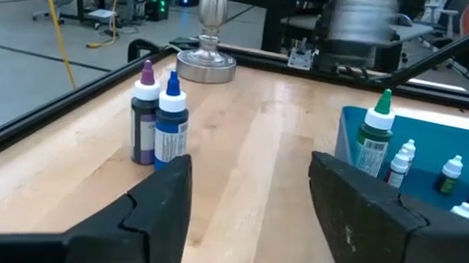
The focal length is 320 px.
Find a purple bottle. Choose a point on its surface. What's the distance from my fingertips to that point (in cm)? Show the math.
Where the fingertips would meet: pixel (248, 161), depth ≈ 11.0 cm
Purple bottle: pixel (144, 102), depth ≈ 33.8 cm
Forward = object depth - fingertip depth = 33.8 - 11.0 = 22.8 cm
Right of the fingertips ≈ -8.8 cm
Down from the fingertips ≈ -2.2 cm
Straight-line distance = √(forward² + right² + down²) = √(22.8² + (-8.8)² + (-2.2)²) = 24.5 cm
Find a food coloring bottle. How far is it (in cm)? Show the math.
Location: (445, 182)
Opposite edges: (439, 192), (460, 156)
Size in pixels = √((460 - 439)² + (192 - 156)²) = 42 px
Physical size ≈ 4.9 cm
Depth = focal length × physical size / size in pixels = 320 × 4.9 / 42 = 37.3 cm
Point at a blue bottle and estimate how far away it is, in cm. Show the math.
Location: (171, 120)
Opposite edges: (156, 120), (186, 121)
Size in pixels = √((186 - 156)² + (121 - 120)²) = 30 px
Physical size ≈ 3.1 cm
Depth = focal length × physical size / size in pixels = 320 × 3.1 / 30 = 33.1 cm
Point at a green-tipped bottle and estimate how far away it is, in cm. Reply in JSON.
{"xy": [375, 130], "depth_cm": 32.6}
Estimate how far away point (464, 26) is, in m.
3.585
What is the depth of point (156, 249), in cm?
6.6
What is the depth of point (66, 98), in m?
0.460
